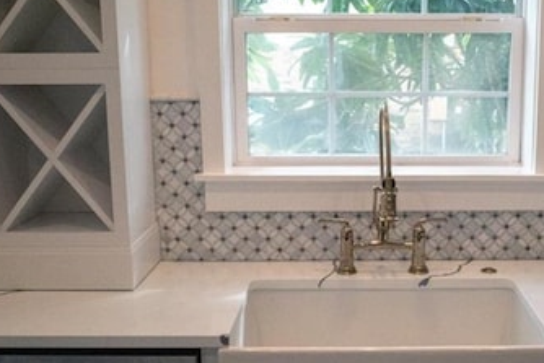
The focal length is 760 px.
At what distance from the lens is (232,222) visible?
2.22 metres

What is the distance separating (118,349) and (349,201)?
79 cm

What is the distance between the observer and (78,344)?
5.54ft

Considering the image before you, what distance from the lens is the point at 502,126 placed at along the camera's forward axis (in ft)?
7.29

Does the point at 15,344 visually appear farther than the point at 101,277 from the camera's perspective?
No

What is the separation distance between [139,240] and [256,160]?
0.44 meters

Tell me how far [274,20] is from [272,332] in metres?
0.89

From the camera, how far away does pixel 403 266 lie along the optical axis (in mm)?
2124

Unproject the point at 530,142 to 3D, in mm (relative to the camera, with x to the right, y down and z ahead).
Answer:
(747, -115, 2131)

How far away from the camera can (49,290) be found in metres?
2.02

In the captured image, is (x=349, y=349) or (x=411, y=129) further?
(x=411, y=129)

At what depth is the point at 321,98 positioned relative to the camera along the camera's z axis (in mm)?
2252

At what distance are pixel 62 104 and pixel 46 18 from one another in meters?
0.23

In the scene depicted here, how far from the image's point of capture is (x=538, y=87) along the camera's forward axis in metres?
2.07

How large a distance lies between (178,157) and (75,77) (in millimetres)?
394

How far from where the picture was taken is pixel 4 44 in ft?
6.48

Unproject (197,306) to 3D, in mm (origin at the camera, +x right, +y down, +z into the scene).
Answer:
(-175, 301, 1836)

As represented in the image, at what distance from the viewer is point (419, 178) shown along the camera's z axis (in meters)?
2.13

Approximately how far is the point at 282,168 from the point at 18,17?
80 cm

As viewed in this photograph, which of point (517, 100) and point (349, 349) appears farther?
point (517, 100)

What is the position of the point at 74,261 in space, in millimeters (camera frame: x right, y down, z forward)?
(-499, 206, 2003)
